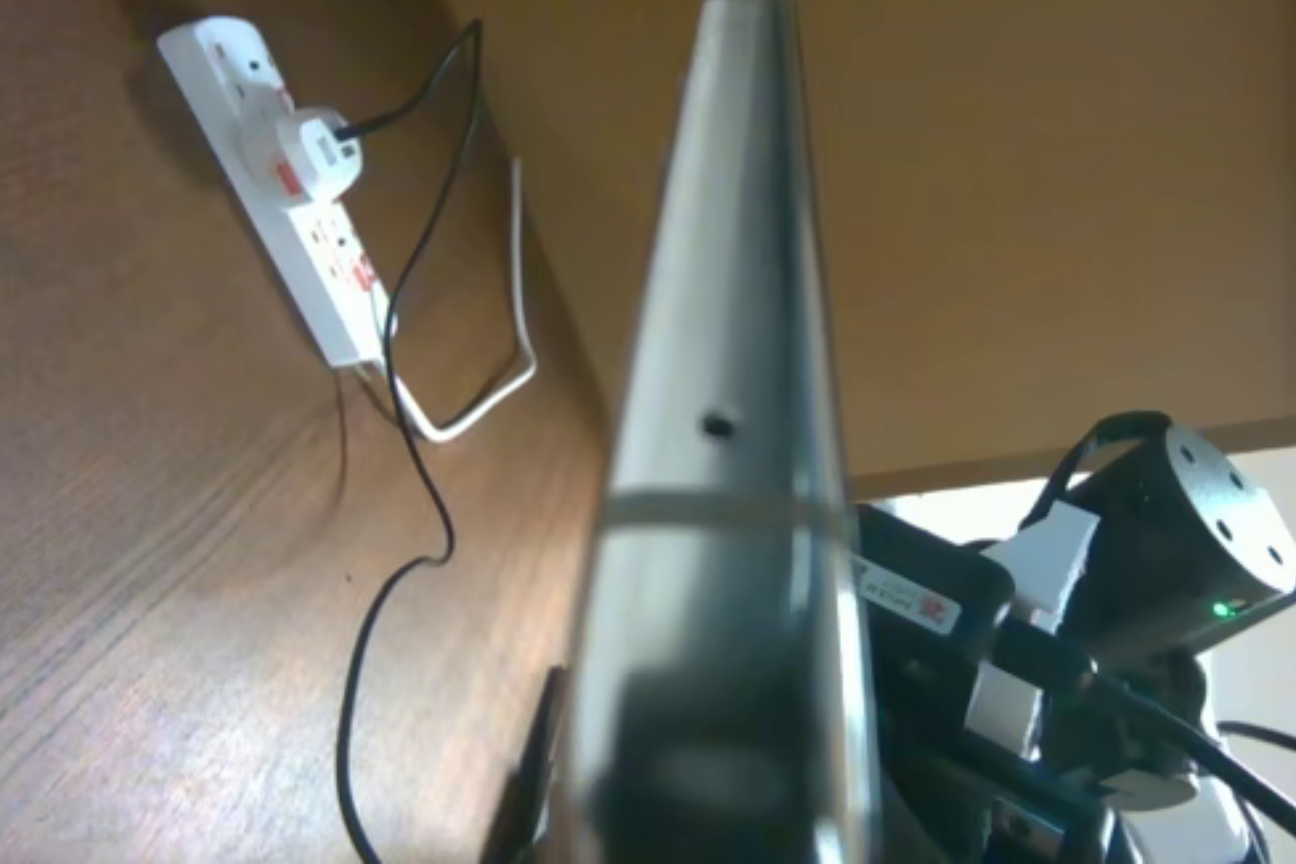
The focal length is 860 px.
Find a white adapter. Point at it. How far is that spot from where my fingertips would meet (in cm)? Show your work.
Where the fingertips would meet: at (750, 693), depth ~ 9.5 cm
White adapter: at (290, 170), depth ~ 46.8 cm
Ahead = object depth - fingertip depth = 46.8 - 9.5 = 37.3 cm
Right of the fingertips ~ -25.6 cm
Down from the fingertips ~ -15.3 cm
Distance = sqrt(ahead**2 + right**2 + down**2) = sqrt(37.3**2 + (-25.6)**2 + (-15.3)**2) = 47.8 cm
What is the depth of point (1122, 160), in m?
0.823
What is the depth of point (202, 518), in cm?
42.2
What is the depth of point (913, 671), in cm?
19.6
